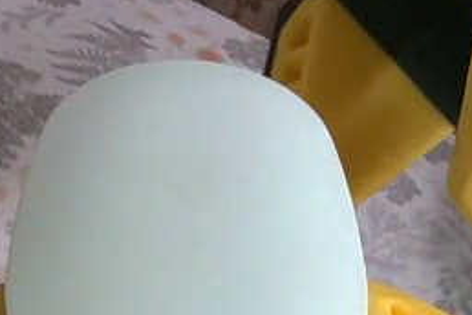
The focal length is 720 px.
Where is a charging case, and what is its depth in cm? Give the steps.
Pixel: (182, 268)
Edges: (8, 282), (364, 282)
Size in the image = 364 - 8 = 356 px
Actual size ~ 3.8 cm
Distance from the camera = focal length * actual size / size in the image = 720 * 3.8 / 356 = 7.7 cm
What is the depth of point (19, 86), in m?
0.586
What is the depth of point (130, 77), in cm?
10.1
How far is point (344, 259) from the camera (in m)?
0.077
